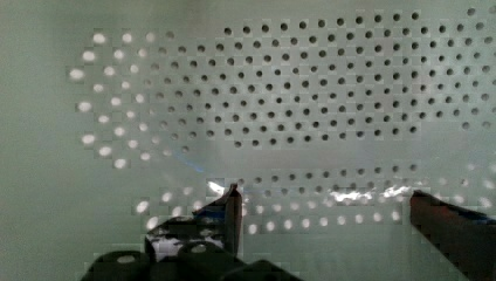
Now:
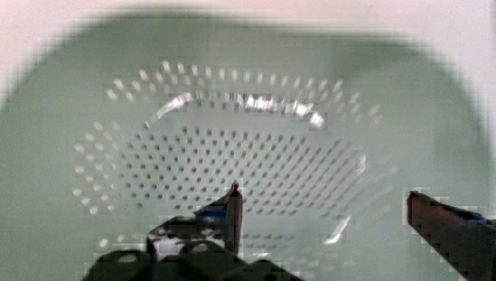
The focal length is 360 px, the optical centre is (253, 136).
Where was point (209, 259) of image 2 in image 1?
on the gripper
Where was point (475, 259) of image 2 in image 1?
on the gripper
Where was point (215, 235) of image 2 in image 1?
on the gripper
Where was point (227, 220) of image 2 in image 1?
on the gripper
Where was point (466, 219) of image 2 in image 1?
on the gripper
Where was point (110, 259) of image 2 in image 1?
on the gripper
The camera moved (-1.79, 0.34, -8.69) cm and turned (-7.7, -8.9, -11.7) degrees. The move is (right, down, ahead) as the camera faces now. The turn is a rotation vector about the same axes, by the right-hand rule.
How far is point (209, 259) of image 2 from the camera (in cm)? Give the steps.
Same point in image 1: it moves with the camera, so can't triangulate
Estimated depth ≈ 9.8 cm
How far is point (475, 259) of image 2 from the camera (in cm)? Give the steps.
Same point in image 1: it moves with the camera, so can't triangulate
Estimated depth ≈ 12.2 cm
